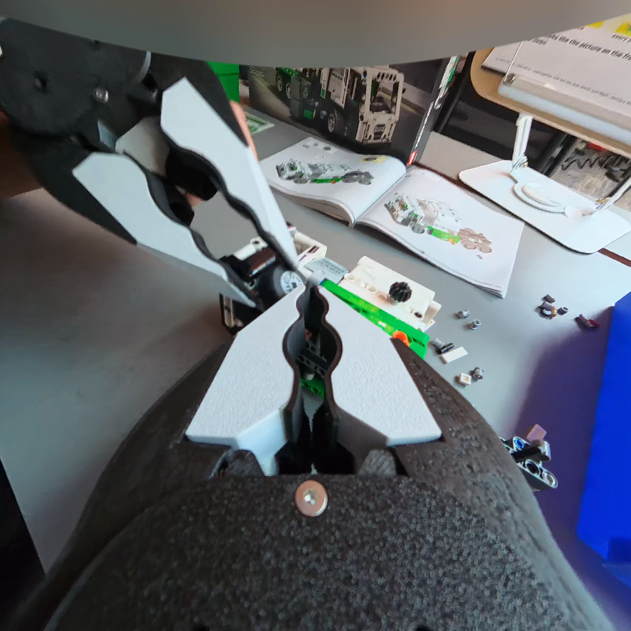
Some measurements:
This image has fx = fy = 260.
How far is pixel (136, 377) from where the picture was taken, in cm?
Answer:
Approx. 19.7 centimeters
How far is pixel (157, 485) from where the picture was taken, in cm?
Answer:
Approx. 5.5 centimeters
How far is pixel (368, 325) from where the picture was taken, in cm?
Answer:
Approx. 10.2 centimeters
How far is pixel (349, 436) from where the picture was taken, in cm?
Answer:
Approx. 7.0 centimeters
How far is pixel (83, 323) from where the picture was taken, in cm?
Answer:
Approx. 21.9 centimeters
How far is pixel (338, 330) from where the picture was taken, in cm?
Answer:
Approx. 10.1 centimeters
